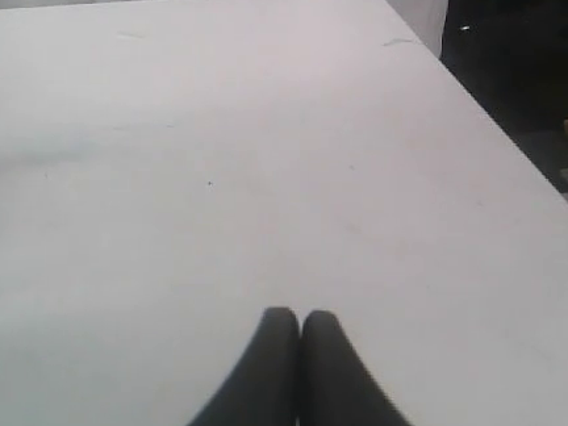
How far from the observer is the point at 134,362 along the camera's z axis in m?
0.317

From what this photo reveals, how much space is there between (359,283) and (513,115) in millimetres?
1724

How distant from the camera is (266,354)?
3.82 inches

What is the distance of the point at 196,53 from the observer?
60.5 cm

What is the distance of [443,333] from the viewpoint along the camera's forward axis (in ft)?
1.055

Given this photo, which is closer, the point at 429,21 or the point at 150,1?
the point at 150,1

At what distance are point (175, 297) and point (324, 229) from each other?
0.098 metres

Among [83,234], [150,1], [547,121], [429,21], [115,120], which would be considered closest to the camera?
[83,234]

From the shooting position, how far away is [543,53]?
2203 mm

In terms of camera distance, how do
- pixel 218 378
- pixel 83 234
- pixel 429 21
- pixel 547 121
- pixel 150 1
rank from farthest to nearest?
pixel 547 121 > pixel 429 21 > pixel 150 1 > pixel 83 234 > pixel 218 378

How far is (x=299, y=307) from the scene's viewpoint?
0.112 meters

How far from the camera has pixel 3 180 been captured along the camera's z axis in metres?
0.448

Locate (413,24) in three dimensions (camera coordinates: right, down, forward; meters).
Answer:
(0.181, -0.264, 0.894)

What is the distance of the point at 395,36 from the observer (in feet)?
2.023

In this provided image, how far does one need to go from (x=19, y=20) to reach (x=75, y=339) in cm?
48.2

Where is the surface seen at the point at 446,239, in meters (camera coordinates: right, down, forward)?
(0.095, 0.016, 0.377)

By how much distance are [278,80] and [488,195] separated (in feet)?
0.724

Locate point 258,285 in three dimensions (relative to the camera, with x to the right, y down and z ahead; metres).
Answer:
(-0.014, 0.040, 0.354)

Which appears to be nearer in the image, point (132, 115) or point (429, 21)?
point (132, 115)

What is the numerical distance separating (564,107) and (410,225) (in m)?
1.759

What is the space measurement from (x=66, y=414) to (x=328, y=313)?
226 mm

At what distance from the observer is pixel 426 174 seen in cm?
43.1

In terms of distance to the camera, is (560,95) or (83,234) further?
(560,95)
